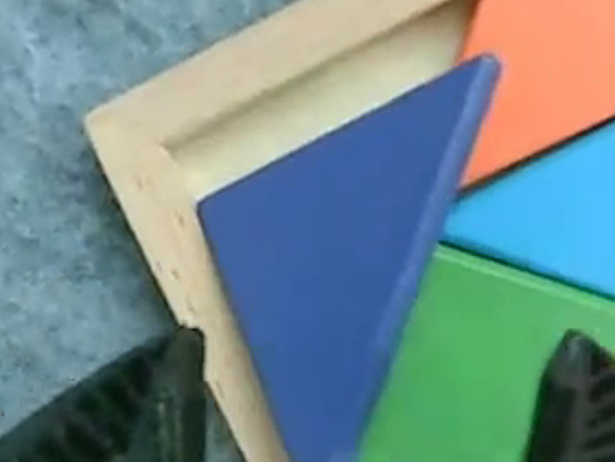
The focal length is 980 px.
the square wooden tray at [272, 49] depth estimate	142 mm
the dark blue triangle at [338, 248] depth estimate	138 mm
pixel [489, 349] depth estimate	140 mm
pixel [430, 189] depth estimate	135 mm
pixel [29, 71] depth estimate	153 mm
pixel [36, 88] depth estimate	153 mm
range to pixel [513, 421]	140 mm
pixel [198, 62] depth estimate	142 mm
